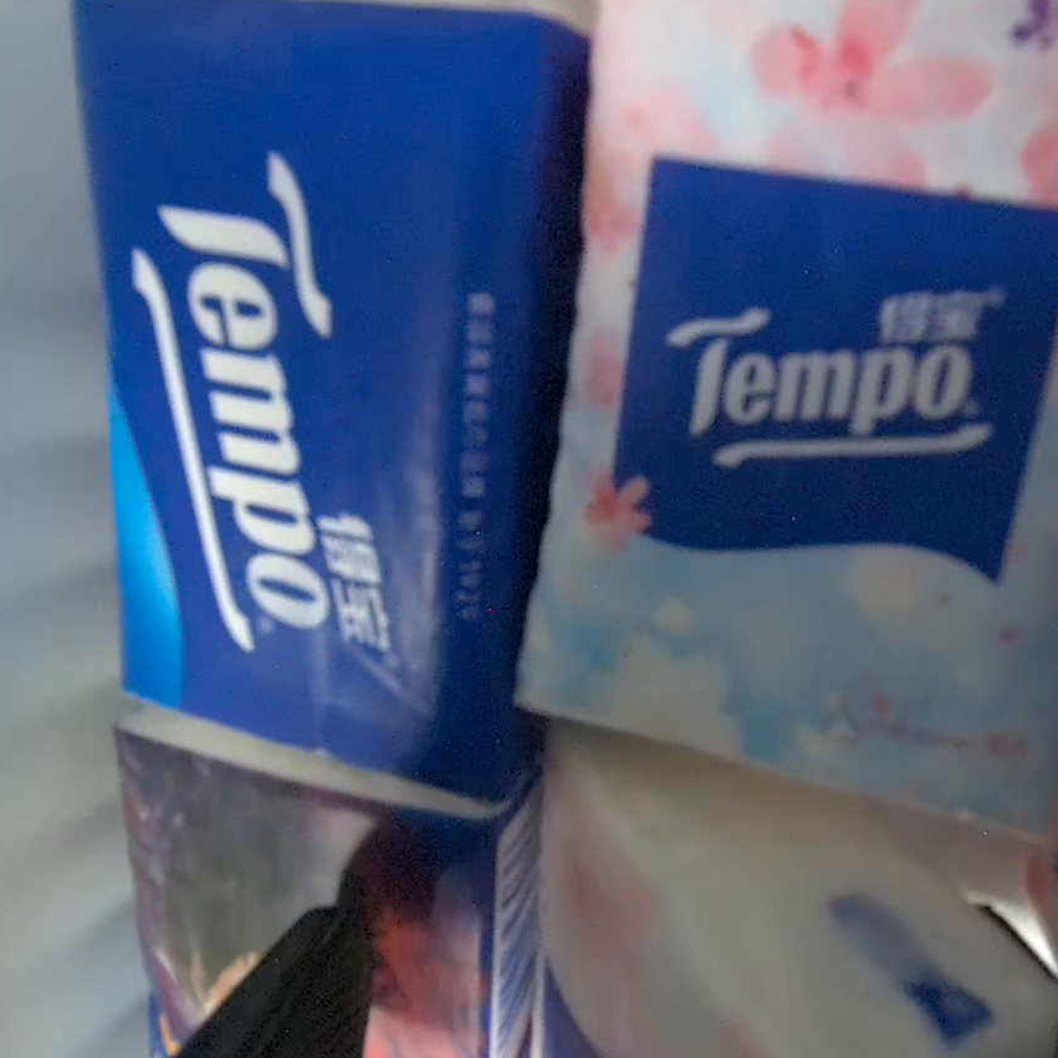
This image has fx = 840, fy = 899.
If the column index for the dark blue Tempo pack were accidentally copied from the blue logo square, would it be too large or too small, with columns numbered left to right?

Too large

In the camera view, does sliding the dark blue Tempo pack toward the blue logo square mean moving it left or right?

Right

